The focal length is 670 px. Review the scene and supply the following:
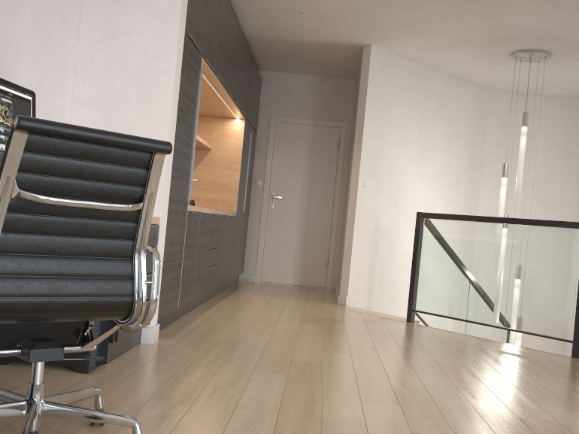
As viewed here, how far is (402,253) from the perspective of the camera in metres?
7.42

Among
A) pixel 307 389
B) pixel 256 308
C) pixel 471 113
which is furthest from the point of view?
pixel 471 113

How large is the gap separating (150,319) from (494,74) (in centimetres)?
645

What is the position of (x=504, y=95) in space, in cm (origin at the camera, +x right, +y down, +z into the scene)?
(270, -152, 838)

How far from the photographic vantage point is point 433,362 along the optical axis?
165 inches

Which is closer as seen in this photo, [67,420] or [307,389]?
[67,420]

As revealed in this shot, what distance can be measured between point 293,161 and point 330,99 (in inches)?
35.9

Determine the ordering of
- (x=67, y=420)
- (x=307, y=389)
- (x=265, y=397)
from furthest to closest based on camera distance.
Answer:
(x=307, y=389)
(x=265, y=397)
(x=67, y=420)

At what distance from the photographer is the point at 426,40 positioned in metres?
6.56

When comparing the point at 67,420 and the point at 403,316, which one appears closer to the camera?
the point at 67,420

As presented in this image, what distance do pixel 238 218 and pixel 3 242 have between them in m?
5.72

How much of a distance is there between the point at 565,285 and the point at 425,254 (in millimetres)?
1306

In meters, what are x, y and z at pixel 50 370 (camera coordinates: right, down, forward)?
(-1.11, 0.71, 3.09)

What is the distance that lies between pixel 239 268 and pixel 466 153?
3.10 meters

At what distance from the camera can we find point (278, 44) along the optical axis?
7.23 meters

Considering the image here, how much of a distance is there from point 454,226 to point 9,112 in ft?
12.9

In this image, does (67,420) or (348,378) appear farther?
(348,378)

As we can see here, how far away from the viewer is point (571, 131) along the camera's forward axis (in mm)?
8328

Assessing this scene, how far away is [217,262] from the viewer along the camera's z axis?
6297mm

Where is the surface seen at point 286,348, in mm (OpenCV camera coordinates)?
(-21, 827, 4181)

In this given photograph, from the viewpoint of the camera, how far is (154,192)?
2049mm

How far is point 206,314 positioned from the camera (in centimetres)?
534

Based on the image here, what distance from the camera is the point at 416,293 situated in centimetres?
603
